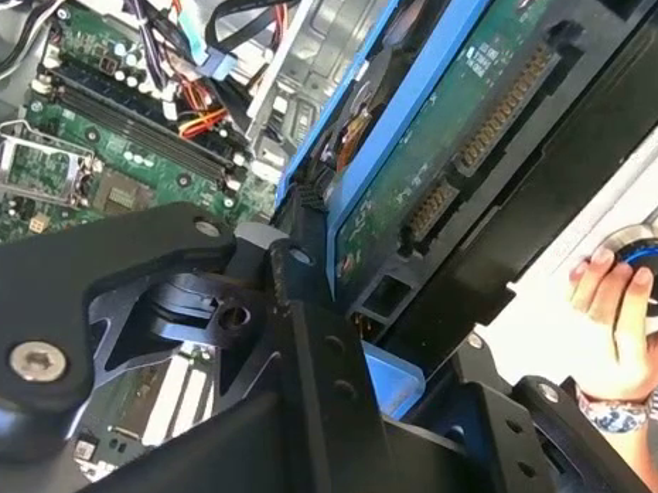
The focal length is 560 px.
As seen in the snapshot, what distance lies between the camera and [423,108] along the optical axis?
0.12m

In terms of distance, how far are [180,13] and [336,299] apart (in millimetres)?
349

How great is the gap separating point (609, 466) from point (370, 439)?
54 millimetres

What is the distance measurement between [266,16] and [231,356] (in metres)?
0.30

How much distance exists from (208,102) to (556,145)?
0.30 metres

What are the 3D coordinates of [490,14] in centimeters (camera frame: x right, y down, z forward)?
(3.2, -4.6, 11.4)

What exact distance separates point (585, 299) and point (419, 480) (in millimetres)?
440

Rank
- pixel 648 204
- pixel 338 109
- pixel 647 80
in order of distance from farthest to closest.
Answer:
pixel 648 204
pixel 338 109
pixel 647 80

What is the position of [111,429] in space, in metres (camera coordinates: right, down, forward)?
(-0.173, 0.145, 0.433)

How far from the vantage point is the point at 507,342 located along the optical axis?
0.54m

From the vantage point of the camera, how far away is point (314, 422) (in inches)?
2.78

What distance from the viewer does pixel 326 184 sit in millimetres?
167

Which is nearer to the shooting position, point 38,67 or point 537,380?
point 537,380

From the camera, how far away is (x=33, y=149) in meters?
0.43

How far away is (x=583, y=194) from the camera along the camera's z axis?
9.7cm

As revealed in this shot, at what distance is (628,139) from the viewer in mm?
92

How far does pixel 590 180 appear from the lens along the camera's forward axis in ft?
0.32

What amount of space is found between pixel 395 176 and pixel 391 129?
0.01 m

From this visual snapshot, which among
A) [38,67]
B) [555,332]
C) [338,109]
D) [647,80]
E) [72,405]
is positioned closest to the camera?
[72,405]

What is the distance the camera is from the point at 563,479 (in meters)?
0.10

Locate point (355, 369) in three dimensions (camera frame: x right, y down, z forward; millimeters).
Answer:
(4, 19, 85)

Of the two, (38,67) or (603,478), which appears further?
(38,67)
